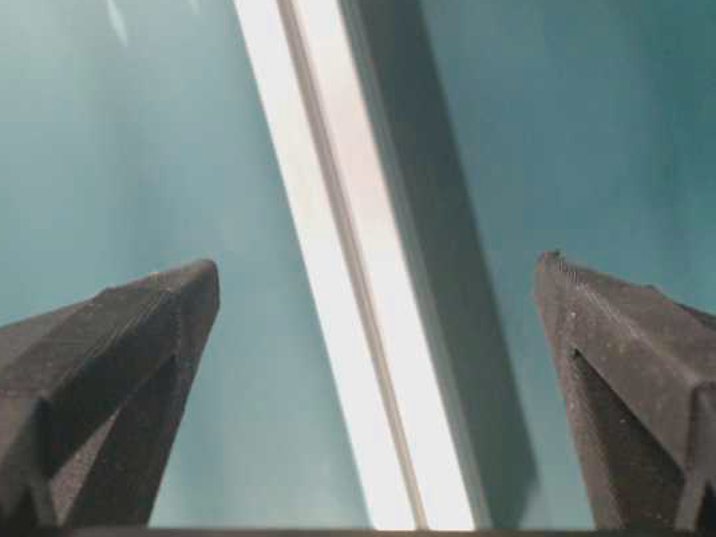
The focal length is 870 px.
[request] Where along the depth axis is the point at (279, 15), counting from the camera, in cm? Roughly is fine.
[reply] roughly 28 cm
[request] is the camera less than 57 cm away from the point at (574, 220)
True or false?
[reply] true
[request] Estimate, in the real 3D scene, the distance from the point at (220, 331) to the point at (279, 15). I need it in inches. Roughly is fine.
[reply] roughly 5 in
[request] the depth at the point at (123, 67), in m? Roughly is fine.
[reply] roughly 0.33 m
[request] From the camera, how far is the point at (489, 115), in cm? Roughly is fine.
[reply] roughly 31 cm
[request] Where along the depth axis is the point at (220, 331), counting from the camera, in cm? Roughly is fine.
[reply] roughly 33 cm
